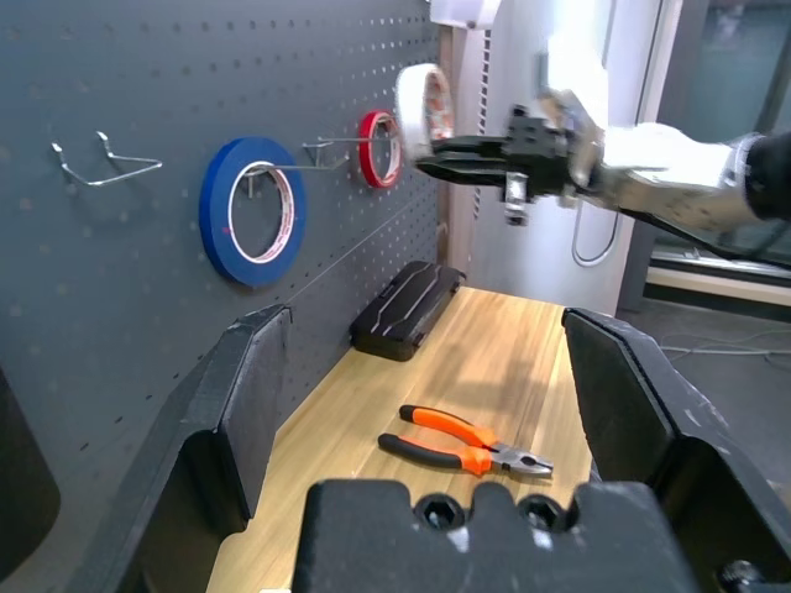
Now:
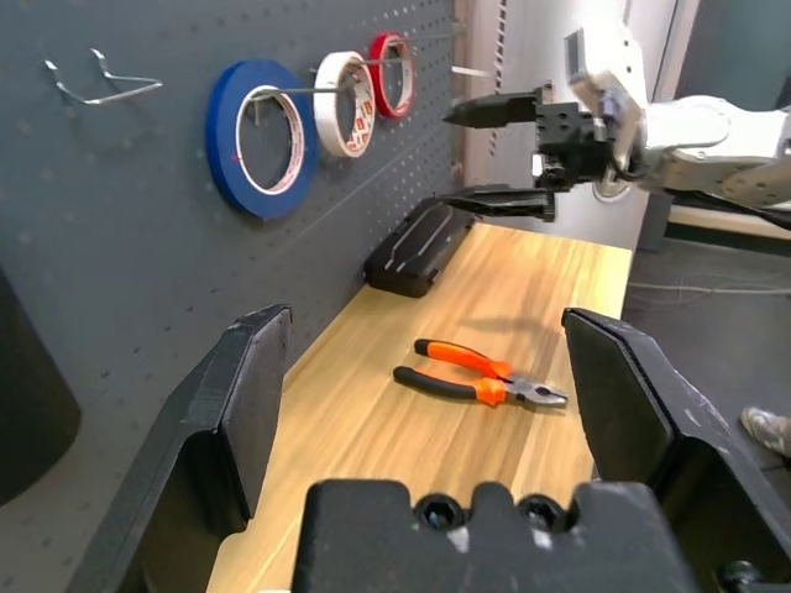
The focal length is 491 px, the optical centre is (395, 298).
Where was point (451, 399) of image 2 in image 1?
[436, 468]
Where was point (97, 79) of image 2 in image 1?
[99, 160]
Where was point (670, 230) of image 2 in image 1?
[648, 290]
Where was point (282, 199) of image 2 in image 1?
[270, 267]
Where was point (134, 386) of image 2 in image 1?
[113, 457]
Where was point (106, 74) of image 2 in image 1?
[110, 155]
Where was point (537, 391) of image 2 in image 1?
[522, 460]
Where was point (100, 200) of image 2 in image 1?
[93, 272]
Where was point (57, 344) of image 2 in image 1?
[37, 416]
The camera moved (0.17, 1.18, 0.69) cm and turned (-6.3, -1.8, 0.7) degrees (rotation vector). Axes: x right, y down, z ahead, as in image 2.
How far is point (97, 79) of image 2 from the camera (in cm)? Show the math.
Match in image 1: (99, 160)
Lens distortion: small
Corrected for the turn = (99, 160) rotated by (6.3, 1.8, -0.7) degrees = (107, 107)
Parallax in y = 107 - 79 = 28 px
Pixels from centre = 107 - 298 = -191 px
Depth = (focal length * move down - pixels from centre * move ahead) / parallax = (491 * 1.18 - (-191) * 0.69) / 28 = (579.38 - (-131.79)) / 28 = 711.17 / 28 = 25.4 cm
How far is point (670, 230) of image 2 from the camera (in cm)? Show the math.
Match in image 1: (648, 290)
Lens distortion: small
Corrected for the turn = (648, 290) rotated by (6.3, 1.8, -0.7) degrees = (670, 232)
Parallax in y = 232 - 230 = 2 px, too small to triangulate
Depth by eye: about 187.8 cm
